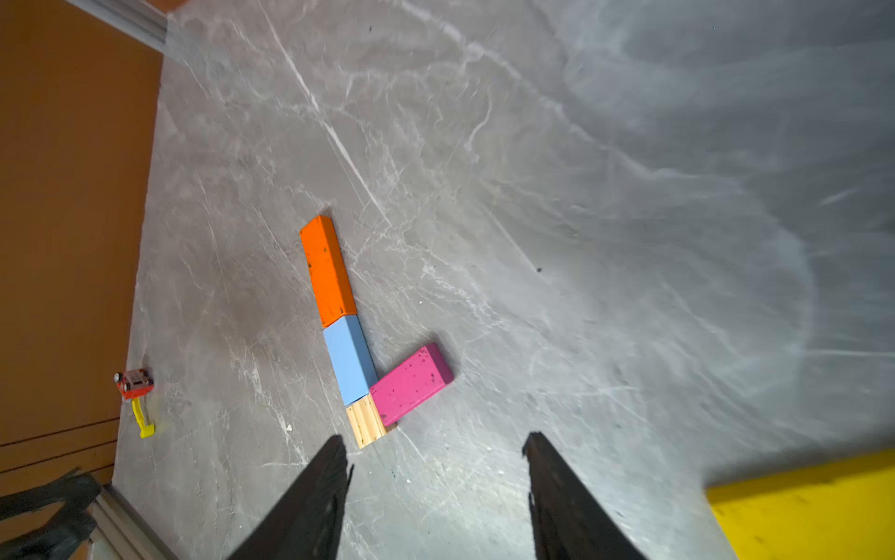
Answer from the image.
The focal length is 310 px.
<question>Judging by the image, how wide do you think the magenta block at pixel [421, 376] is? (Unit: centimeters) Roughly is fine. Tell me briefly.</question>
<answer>About 3 centimetres.</answer>
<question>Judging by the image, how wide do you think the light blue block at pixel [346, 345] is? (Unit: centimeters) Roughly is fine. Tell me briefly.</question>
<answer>About 3 centimetres.</answer>
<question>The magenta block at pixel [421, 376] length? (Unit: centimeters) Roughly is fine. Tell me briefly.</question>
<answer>Approximately 6 centimetres.</answer>
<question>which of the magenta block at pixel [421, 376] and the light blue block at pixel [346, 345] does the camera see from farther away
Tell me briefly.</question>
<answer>The light blue block sits farther back.</answer>
